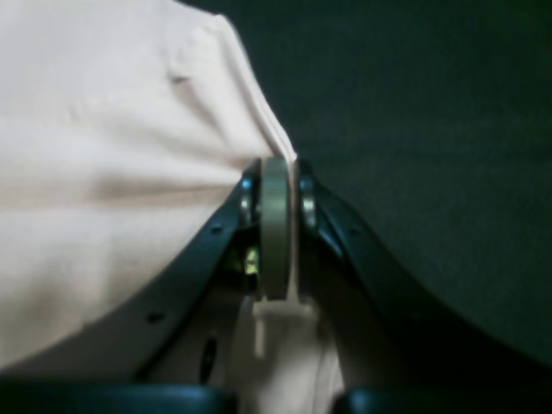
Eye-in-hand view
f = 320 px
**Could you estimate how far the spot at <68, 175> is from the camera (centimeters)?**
I'd estimate 13.8 cm.

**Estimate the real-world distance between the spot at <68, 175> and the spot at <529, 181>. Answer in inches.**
Estimated: 8.8 in.

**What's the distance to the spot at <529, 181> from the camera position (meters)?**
Its depth is about 0.161 m.

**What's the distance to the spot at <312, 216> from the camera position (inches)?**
The depth is 3.6 in.

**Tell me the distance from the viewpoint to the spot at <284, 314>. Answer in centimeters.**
Estimated at 12.6 cm.

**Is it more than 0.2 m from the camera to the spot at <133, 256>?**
No

